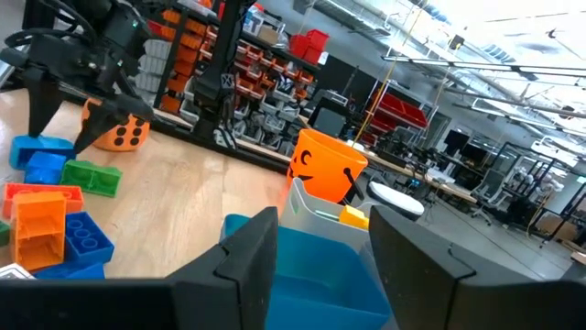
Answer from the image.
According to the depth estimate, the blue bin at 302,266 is 1.3 ft from the camera.
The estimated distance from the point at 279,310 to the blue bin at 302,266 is 0.4 ft.
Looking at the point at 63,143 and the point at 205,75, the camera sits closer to the point at 63,143.
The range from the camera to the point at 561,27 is 11.5 ft.
